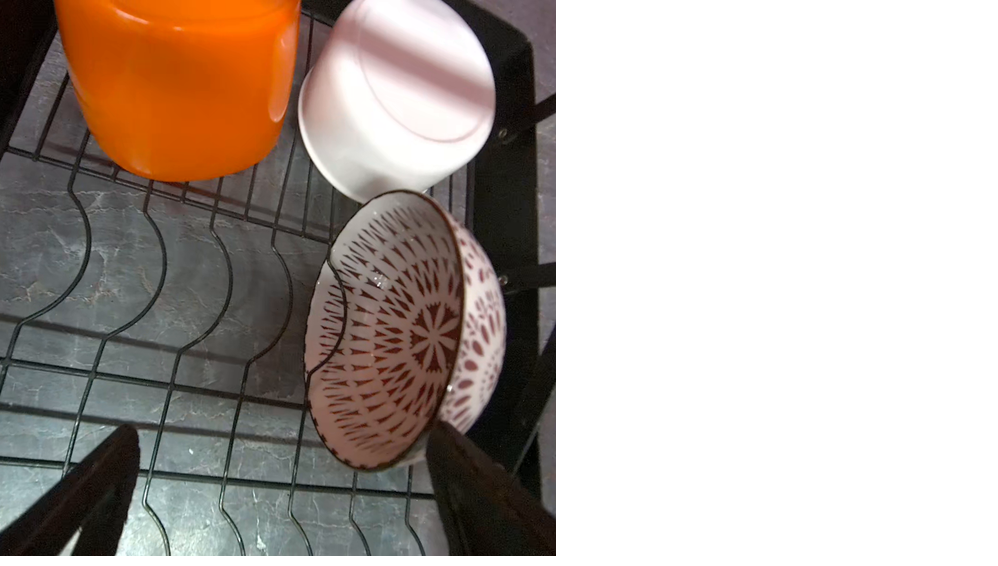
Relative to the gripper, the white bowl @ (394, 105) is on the right.
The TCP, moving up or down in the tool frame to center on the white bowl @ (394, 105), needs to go 3.4 inches up.
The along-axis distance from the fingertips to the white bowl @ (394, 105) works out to 4.2 inches.
